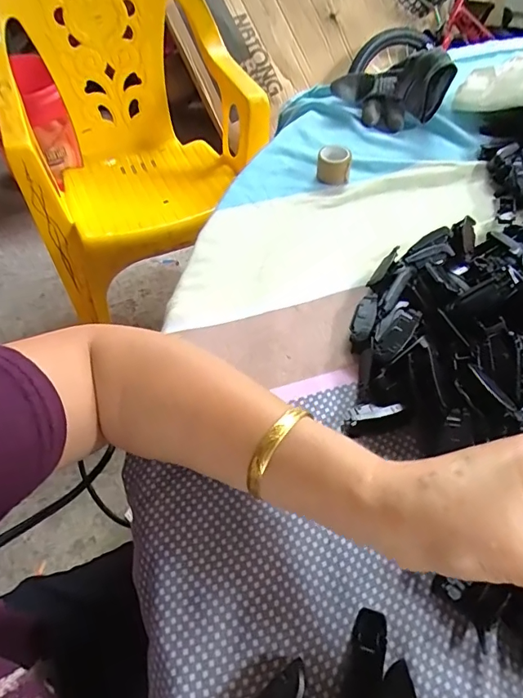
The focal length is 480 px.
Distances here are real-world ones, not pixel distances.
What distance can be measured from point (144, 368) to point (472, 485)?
175 millimetres

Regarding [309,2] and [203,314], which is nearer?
[203,314]

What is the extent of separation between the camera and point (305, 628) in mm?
258

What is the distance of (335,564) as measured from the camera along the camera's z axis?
10.83 inches

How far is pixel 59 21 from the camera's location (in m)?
1.251

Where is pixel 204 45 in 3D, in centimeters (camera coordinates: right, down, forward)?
(-13.7, -73.1, 114.6)

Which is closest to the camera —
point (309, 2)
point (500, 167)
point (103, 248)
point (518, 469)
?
point (518, 469)

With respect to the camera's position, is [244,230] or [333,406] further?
[244,230]

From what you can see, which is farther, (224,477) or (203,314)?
(203,314)

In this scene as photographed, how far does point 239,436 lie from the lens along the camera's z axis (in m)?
0.256

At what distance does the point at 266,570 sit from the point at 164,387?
12.1 cm

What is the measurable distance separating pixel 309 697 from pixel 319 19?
2.222m

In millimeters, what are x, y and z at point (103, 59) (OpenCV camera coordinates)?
(-404, -741, 1217)

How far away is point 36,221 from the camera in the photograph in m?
1.093

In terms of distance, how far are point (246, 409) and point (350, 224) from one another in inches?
11.24

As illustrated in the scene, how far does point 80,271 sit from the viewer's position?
3.853 ft

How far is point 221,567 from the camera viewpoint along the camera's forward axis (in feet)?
0.907

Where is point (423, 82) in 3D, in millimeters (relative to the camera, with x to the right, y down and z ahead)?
(185, -304, 543)

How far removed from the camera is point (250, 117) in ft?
3.679

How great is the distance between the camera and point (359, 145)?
0.533 meters

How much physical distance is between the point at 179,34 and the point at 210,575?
2085 mm

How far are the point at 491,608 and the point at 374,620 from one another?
6.1 cm

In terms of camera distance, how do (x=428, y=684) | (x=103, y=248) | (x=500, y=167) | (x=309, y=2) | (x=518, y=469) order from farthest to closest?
(x=309, y=2) > (x=103, y=248) > (x=500, y=167) > (x=428, y=684) > (x=518, y=469)
